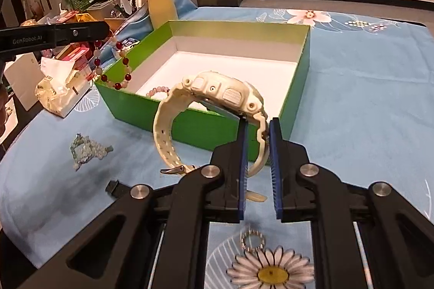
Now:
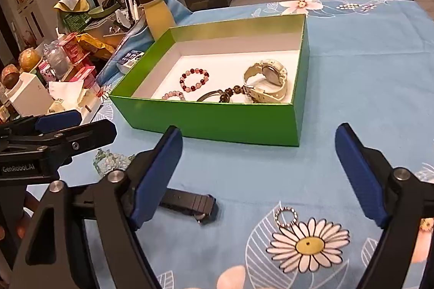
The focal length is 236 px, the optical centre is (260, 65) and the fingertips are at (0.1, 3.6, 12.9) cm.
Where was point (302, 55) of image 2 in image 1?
[299, 68]
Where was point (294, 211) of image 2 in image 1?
[262, 237]
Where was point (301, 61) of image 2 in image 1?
[297, 74]
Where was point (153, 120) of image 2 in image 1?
[135, 115]
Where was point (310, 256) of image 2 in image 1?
[271, 286]
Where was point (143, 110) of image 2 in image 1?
[126, 103]
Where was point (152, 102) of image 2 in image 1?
[135, 97]
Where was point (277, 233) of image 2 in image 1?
[240, 256]
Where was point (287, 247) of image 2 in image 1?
[248, 273]
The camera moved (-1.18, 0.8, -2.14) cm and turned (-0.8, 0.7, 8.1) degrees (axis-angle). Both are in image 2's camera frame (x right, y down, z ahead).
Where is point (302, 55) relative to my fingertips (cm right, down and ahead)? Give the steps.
Same point in image 1: (299, 68)
Lens distortion: small
Corrected for the turn = (299, 68) rotated by (0.8, -0.7, -8.1) degrees = (296, 59)
Parallax in x = 296 − 302 = -6 px, too small to triangulate
Depth ≈ 30.0 cm
Right of the camera = (x − centre x) × depth ÷ focal length = (302 − 260) × 30.0 ÷ 236 = 5.3 cm
Down from the camera = (y − centre y) × depth ÷ focal length = (55 − 65) × 30.0 ÷ 236 = -1.3 cm
From the fingertips = (right, down, depth) − fingertips = (5.3, -1.3, 30.0) − (0.1, 3.6, 12.9) = (5.2, -4.9, 17.1) cm
If I closed now, would that point be between the fingertips? no
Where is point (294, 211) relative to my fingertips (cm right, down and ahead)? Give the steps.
Same point in image 1: (262, 237)
Lens distortion: too large to triangulate
Depth ≈ 19.9 cm
Right of the camera ≈ 3.3 cm
Down from the camera ≈ 14.5 cm
From the fingertips = (right, down, depth) − fingertips = (3.3, 14.5, 19.9) − (0.1, 3.6, 12.9) = (3.2, 10.9, 7.0) cm
If I closed now, would that point be between the fingertips? no
